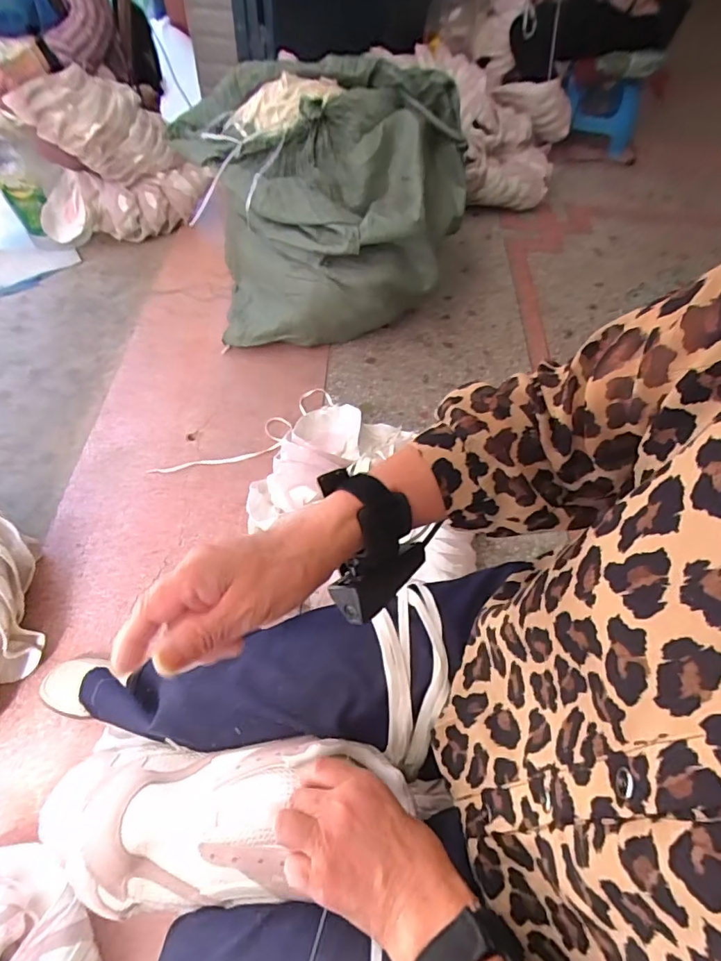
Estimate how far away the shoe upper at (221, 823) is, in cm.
38.8
